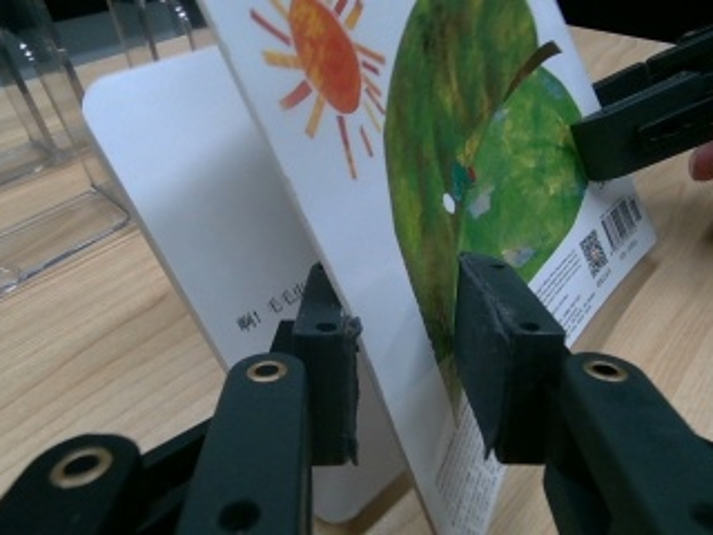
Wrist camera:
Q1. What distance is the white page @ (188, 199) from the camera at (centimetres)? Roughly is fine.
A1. Seen from the camera, the white page @ (188, 199) lies at a depth of 10 cm.

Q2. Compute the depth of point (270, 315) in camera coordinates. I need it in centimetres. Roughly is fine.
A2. From where the picture was taken, point (270, 315) is about 11 cm away.

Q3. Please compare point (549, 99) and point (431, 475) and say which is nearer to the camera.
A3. Checking point (549, 99) against point (431, 475), the one with less depth is point (431, 475).

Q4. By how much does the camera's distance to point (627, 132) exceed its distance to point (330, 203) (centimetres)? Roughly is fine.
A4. Behind point (330, 203), at a greater camera distance, sits point (627, 132), by 8 cm.

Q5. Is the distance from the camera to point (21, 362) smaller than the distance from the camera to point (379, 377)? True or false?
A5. false

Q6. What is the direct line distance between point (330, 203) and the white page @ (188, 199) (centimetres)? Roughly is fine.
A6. Straight-line distance, point (330, 203) to the white page @ (188, 199): 3 cm.

